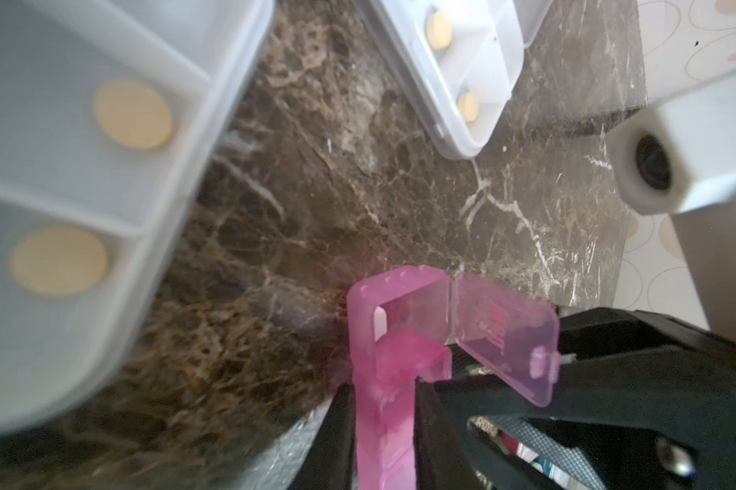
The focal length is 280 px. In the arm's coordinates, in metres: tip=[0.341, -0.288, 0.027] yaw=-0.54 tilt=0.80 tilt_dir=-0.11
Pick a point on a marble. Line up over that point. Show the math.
Marble: at (332, 197)
Spot straight below the gripper: (383, 400)
Offset right in the image ~ -0.008 m
Offset up in the image ~ 0.064 m
Image right, in the arm's axes = (cos(yaw), sin(yaw)) = (cos(-0.54), sin(-0.54)) = (0.858, -0.514)
Image up, in the arm's axes = (-sin(yaw), cos(yaw)) = (0.514, 0.858)
Move = offset right * image right + offset up * image up = -0.008 * (0.858, -0.514) + 0.064 * (0.514, 0.858) = (0.026, 0.059) m
Target = tip + move = (0.341, -0.288) + (0.026, 0.059) = (0.367, -0.229) m
Distance to move = sqrt(0.026**2 + 0.059**2) = 0.064 m
Lined up before moving (within 0.02 m)? 0.064 >= 0.02, so no
